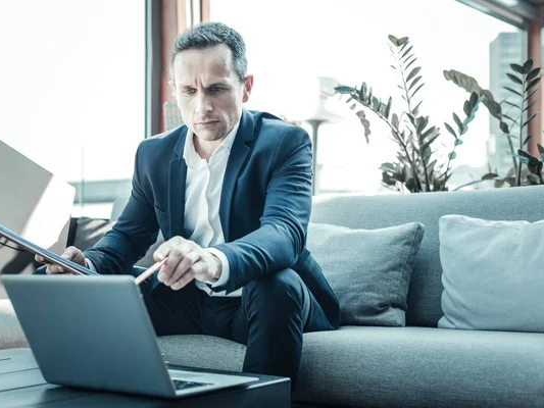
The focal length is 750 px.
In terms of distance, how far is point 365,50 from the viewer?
5.07m

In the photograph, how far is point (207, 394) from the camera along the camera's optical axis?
0.94 metres

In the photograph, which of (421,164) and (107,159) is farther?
(107,159)

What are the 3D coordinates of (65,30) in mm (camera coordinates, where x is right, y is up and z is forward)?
(-1071, 904, 3900)

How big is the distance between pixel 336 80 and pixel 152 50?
108 cm

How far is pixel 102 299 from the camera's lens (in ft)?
3.04

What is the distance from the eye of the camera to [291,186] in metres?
1.76

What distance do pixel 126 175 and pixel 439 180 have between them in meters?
1.99

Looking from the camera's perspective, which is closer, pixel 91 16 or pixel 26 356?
pixel 26 356

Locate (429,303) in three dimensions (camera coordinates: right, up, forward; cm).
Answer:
(45, -29, 218)

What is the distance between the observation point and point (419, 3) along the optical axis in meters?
5.70

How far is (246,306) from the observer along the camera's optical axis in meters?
1.63

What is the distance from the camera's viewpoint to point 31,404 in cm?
93

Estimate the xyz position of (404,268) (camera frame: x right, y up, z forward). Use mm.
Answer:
(379, -185, 2159)

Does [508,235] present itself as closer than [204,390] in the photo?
No

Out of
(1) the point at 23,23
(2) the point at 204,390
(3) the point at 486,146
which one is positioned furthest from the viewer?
(3) the point at 486,146

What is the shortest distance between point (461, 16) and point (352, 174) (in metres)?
2.10

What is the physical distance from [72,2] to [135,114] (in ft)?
2.27

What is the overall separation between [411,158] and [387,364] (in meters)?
1.40

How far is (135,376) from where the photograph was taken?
0.94 m

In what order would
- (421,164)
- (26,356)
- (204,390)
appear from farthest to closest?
(421,164)
(26,356)
(204,390)

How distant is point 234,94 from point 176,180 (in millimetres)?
262

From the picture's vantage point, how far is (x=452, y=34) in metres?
5.98
